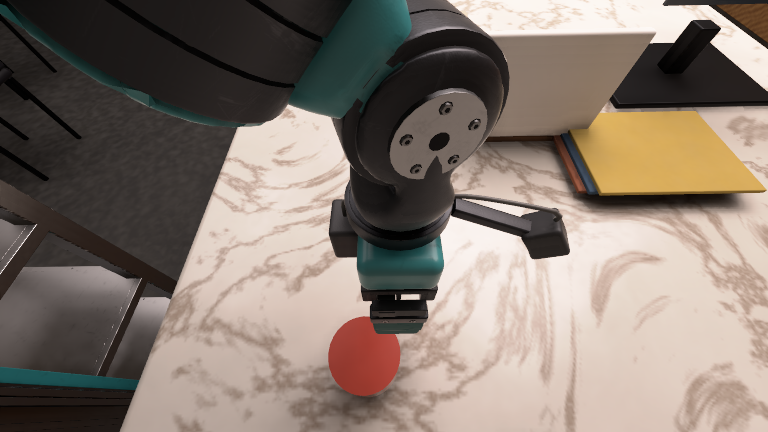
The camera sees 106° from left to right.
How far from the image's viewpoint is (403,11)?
0.08 meters

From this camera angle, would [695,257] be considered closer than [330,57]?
No

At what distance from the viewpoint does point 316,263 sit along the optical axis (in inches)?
18.87

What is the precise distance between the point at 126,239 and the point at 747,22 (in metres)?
4.30

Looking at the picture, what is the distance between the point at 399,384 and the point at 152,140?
2.33m

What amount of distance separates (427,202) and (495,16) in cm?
105.9

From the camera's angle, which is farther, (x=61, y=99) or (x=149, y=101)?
(x=61, y=99)

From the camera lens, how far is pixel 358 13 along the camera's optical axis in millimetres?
78

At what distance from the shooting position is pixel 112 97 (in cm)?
221.6

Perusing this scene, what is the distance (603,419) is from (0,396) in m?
0.86

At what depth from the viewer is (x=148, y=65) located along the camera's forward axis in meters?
0.06

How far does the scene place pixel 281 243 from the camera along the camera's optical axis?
19.70 inches

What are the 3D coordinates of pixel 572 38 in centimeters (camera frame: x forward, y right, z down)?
(44.0, 28.3, -26.7)

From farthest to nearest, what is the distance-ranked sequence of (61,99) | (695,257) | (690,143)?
(61,99)
(690,143)
(695,257)

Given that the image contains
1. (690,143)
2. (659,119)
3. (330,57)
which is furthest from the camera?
(659,119)

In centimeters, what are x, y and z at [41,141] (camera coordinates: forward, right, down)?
(196.6, -229.9, -50.0)

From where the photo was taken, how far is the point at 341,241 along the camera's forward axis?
0.671 feet

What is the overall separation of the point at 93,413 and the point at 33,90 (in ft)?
9.98

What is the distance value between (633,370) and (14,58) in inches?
174.44

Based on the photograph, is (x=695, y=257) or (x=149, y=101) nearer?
(x=149, y=101)

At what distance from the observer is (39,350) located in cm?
64.6

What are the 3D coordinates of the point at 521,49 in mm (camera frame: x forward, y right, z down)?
(453, 213, -258)

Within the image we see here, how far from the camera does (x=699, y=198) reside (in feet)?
1.76
